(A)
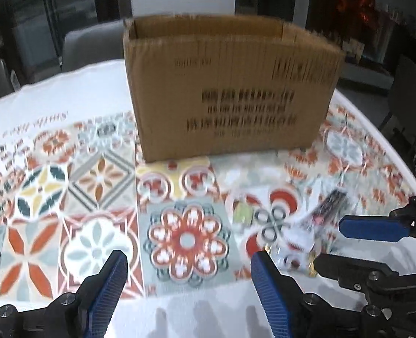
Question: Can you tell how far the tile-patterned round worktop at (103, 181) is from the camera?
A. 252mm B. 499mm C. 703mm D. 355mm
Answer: A. 252mm

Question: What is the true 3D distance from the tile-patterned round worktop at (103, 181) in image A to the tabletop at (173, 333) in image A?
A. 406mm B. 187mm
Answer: B. 187mm

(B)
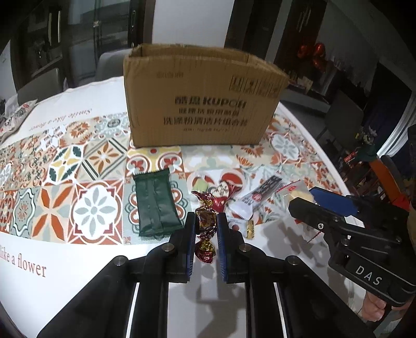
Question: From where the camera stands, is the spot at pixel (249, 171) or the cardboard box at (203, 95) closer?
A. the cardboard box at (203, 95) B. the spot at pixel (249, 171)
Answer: A. the cardboard box at (203, 95)

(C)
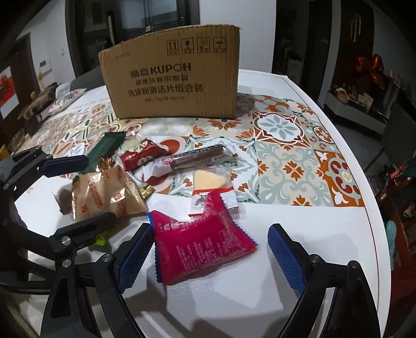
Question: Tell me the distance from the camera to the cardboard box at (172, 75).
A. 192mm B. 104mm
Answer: A. 192mm

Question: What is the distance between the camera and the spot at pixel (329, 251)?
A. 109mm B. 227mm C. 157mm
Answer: A. 109mm

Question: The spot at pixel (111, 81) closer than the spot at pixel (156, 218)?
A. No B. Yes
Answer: A. No

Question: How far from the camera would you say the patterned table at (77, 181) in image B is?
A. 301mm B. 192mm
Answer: B. 192mm

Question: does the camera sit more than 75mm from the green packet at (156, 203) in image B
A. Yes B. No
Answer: A. Yes

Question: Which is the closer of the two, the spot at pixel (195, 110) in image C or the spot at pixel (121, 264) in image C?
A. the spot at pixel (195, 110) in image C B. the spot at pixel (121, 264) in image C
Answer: B. the spot at pixel (121, 264) in image C

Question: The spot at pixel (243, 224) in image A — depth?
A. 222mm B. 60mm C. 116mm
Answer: A. 222mm

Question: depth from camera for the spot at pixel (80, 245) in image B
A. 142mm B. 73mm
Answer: A. 142mm

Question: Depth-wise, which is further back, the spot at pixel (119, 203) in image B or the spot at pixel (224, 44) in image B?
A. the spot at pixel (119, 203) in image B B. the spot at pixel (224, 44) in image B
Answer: B. the spot at pixel (224, 44) in image B

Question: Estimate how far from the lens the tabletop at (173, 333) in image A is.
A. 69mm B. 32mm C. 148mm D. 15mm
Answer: C. 148mm

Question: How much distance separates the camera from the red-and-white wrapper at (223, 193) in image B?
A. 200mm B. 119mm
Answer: A. 200mm

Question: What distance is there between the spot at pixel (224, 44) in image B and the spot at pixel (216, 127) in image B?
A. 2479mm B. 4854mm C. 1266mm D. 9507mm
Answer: C. 1266mm

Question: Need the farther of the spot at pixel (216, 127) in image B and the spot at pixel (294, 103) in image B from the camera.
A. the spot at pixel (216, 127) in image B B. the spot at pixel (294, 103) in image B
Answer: B. the spot at pixel (294, 103) in image B

